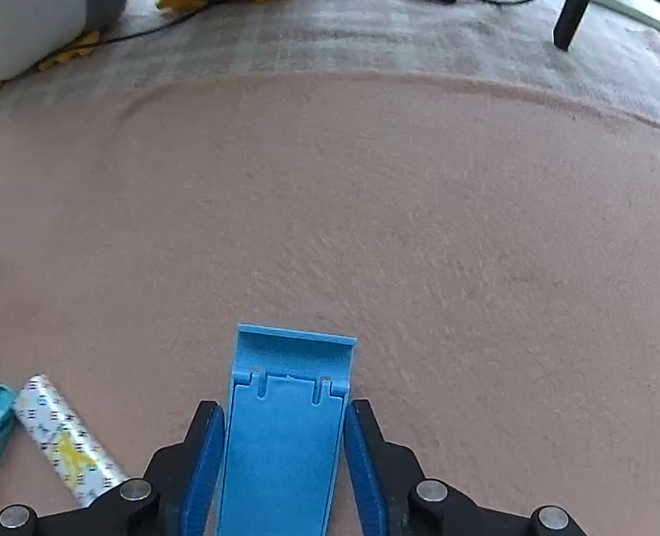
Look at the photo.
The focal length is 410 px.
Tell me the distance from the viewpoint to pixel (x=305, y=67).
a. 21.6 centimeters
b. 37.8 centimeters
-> a. 21.6 centimeters
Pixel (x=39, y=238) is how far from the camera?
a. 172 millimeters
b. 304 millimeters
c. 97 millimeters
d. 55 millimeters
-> a. 172 millimeters
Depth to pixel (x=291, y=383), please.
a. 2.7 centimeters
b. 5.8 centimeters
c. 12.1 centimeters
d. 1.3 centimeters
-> c. 12.1 centimeters
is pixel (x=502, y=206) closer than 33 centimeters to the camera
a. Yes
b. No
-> a. Yes
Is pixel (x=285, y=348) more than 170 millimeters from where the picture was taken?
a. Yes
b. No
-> b. No
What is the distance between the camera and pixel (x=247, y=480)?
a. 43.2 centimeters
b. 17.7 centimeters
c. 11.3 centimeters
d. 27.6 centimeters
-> c. 11.3 centimeters
